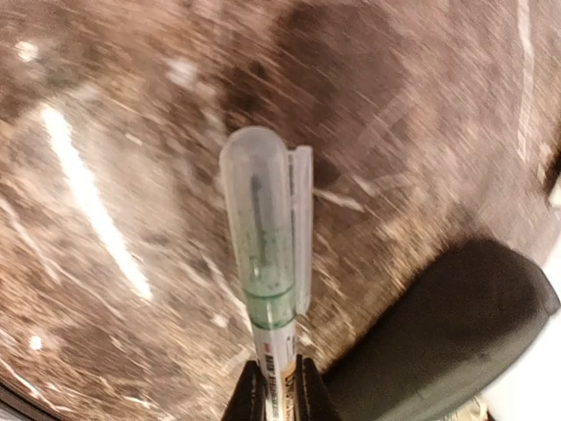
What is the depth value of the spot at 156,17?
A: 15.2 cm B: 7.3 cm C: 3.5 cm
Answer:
B
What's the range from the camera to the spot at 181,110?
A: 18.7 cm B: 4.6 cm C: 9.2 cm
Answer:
C
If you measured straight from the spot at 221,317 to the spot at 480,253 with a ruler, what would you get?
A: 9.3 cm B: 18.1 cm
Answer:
B
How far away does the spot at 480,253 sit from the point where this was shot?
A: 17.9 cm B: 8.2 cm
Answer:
A
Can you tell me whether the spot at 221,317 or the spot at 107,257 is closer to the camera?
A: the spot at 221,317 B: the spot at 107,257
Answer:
B
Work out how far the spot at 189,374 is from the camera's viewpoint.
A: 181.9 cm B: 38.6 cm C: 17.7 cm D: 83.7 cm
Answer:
C
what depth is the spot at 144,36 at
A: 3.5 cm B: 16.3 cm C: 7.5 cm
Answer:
C
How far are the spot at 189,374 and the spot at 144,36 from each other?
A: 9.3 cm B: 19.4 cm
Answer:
B
